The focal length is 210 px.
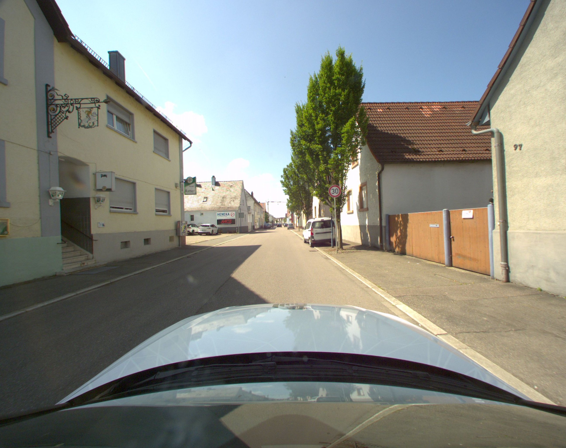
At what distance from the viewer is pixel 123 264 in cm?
885

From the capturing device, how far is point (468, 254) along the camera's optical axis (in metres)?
5.80

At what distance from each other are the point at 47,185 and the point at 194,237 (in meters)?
19.6

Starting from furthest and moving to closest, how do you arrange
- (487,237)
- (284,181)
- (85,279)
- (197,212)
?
(197,212) > (284,181) > (85,279) > (487,237)

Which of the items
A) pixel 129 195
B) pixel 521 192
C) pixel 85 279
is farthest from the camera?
pixel 129 195

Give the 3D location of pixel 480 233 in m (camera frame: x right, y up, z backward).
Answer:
(4.97, -0.28, -5.44)

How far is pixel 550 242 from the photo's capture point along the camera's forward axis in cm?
390

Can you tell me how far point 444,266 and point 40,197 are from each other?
12.6 meters

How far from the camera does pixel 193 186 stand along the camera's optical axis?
15744 millimetres

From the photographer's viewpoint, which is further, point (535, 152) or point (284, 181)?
point (284, 181)

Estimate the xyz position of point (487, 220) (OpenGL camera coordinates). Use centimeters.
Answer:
(484, 5, -511)

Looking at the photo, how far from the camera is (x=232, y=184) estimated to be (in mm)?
38218

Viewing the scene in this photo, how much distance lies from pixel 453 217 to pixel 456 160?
567 centimetres

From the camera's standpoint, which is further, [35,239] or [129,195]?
[129,195]

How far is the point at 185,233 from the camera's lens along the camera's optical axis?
15.1m

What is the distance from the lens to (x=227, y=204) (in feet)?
116

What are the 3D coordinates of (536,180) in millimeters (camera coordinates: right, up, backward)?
(4834, 809, -4106)

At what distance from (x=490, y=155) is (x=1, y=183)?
494 inches

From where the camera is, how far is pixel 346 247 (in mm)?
10796

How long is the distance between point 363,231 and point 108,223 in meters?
12.7

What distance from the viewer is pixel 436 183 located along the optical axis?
33.6ft

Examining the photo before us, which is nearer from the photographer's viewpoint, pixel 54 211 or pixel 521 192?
pixel 521 192

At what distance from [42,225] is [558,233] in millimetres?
12835
